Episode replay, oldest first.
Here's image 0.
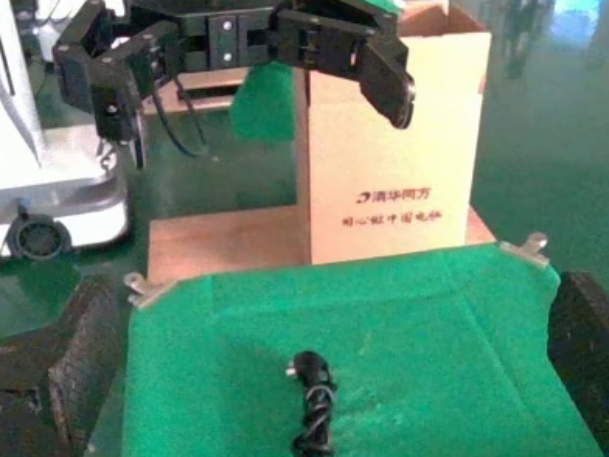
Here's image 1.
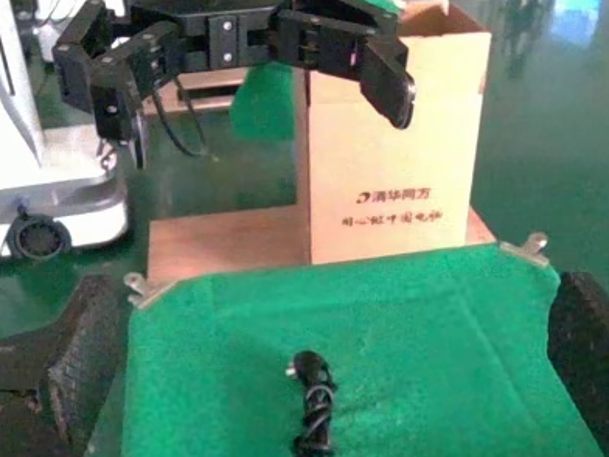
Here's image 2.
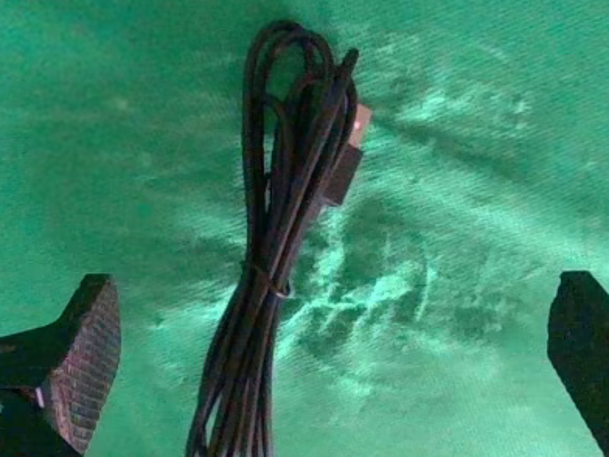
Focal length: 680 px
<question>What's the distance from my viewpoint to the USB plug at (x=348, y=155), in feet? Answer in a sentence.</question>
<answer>The photo places the USB plug at (x=348, y=155) at a depth of 0.6 feet.</answer>
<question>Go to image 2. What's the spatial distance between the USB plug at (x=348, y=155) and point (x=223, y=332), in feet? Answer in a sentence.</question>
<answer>In the real scene, the USB plug at (x=348, y=155) and point (x=223, y=332) are separated by 0.2 feet, point to point.</answer>
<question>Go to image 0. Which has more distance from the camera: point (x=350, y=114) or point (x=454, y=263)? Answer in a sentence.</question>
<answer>Checking point (x=454, y=263) against point (x=350, y=114), the farther from the camera turns out to be point (x=350, y=114).</answer>
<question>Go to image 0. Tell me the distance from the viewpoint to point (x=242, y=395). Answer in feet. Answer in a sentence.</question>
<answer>The camera sees point (x=242, y=395) at a depth of 2.5 feet.</answer>
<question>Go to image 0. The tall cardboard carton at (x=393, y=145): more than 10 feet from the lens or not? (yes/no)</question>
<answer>No</answer>
